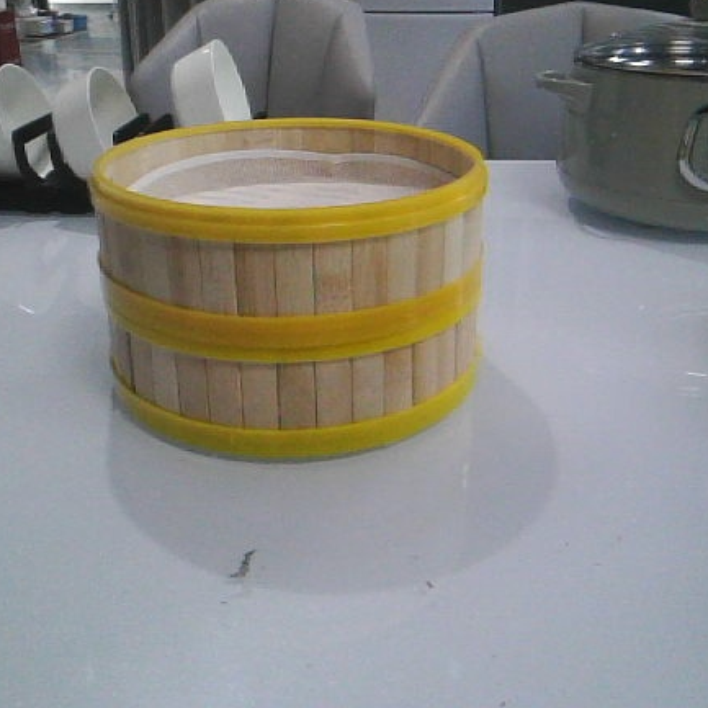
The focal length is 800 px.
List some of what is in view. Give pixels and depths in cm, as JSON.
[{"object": "grey electric cooking pot", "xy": [648, 152], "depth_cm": 66.5}]
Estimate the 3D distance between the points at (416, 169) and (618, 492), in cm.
24.4
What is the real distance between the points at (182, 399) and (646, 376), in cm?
27.5
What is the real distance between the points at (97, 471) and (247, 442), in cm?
7.6
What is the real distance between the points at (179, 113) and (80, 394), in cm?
35.1
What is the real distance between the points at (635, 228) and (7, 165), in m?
0.584
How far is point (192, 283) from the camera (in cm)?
37.3
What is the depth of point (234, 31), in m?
1.579
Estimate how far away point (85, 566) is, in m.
0.338
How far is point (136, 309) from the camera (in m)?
0.399
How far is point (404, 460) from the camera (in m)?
0.407
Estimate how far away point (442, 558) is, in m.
0.343
